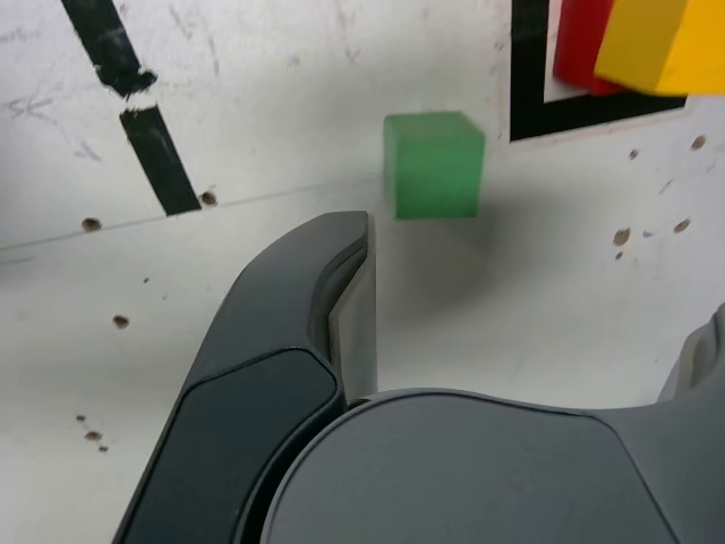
If you traced a finger across the picture starting from its right side, would it hit the green cube located at (434,150) after the short black strip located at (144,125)?
no
Which side of the short black strip, right or left from the camera's view, is farther from the green cube located at (434,150) for a hand to reach in?
left
